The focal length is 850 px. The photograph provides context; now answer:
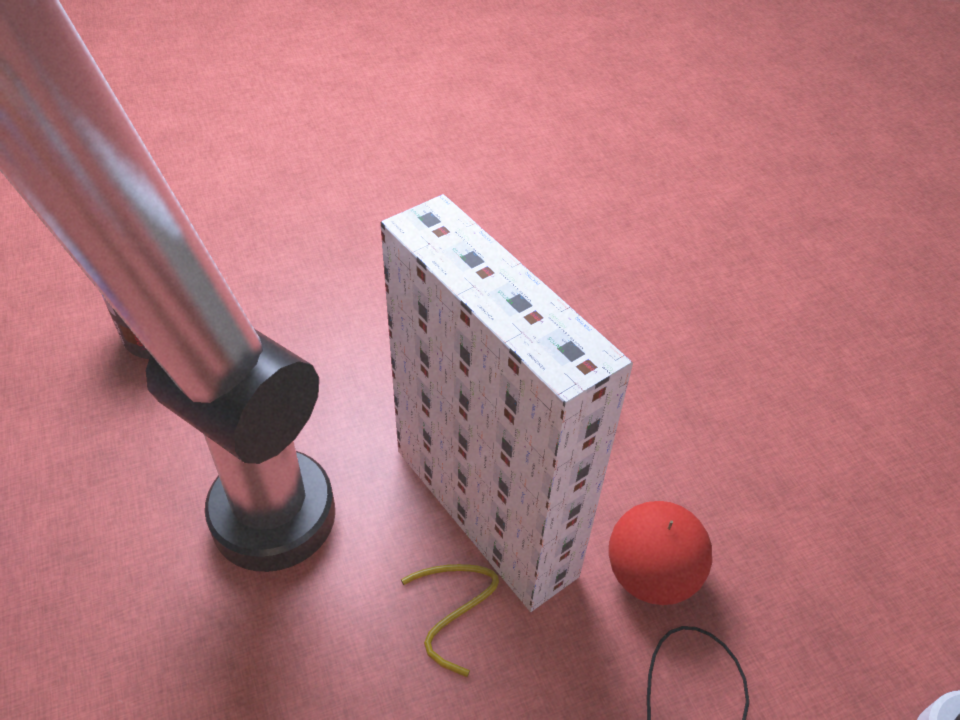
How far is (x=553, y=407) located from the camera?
1.673 feet

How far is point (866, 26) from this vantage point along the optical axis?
138.6cm

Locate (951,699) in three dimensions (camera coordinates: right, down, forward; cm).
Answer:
(35.2, 25.3, 63.5)

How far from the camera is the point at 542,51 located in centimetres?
130.5

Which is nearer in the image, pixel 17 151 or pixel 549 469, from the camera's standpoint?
pixel 17 151

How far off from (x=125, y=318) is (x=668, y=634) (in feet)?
1.58

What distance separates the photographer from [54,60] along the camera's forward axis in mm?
357

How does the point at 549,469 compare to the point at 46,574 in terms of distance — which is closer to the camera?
the point at 549,469

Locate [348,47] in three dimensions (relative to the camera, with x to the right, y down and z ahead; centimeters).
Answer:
(-20.1, -47.7, 129.7)

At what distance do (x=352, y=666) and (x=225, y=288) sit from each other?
12.91 inches

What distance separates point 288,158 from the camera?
1.11 metres

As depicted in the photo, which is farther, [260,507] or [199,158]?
[199,158]

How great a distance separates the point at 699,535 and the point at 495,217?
505mm

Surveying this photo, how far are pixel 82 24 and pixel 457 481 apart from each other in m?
1.06

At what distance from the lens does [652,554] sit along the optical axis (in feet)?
2.19

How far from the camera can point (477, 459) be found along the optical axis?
2.132 feet

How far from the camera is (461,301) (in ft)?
1.80
